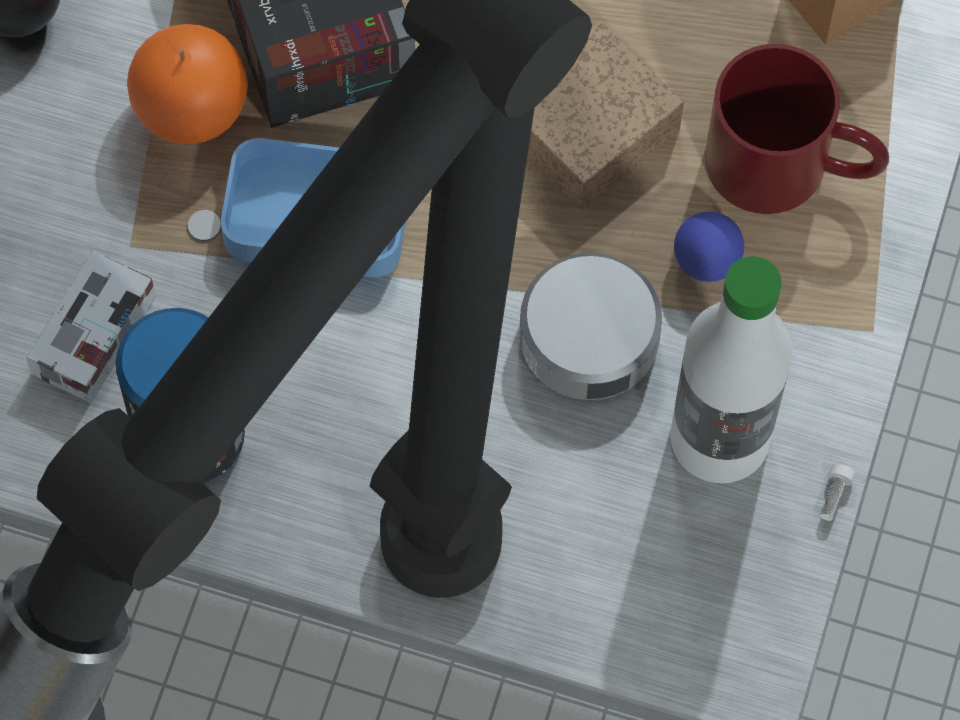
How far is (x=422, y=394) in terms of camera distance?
165.6cm

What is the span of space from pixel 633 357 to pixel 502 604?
0.166 meters

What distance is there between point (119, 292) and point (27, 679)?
1.748 ft

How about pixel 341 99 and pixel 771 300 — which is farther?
pixel 341 99

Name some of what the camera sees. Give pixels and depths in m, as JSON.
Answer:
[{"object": "bottle", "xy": [733, 377], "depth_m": 1.761}, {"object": "mug", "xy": [780, 130], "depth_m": 1.985}]

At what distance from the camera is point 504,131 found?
139.2cm

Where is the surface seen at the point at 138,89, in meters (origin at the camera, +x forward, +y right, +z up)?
(1.937, -0.208, 0.164)

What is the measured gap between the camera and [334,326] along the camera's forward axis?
6.356 ft

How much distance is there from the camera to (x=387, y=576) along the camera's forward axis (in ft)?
6.158

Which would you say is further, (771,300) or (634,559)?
(634,559)

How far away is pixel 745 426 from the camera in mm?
1815

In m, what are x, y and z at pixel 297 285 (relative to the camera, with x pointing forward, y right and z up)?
(1.351, -0.077, 0.032)

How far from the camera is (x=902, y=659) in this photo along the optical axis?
261.0 cm

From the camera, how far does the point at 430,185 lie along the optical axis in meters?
1.354

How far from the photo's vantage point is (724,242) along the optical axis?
1.915 meters

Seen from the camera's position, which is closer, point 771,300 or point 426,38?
point 426,38

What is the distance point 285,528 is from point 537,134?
28.7 cm

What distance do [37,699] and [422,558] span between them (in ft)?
1.495
